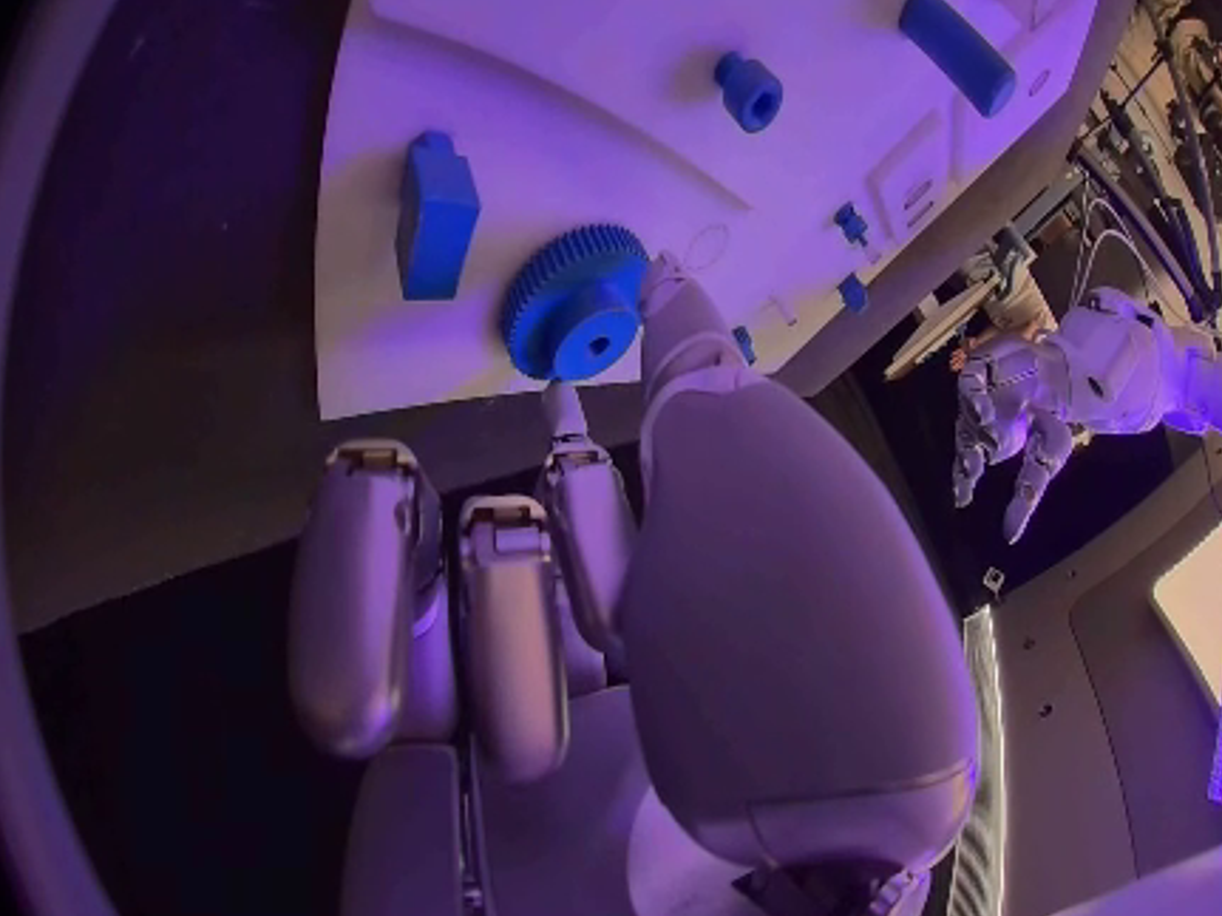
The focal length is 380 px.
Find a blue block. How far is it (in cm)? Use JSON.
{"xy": [435, 211], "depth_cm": 6.4}
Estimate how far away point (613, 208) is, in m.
0.119
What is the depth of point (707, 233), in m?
0.155
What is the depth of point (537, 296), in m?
0.119
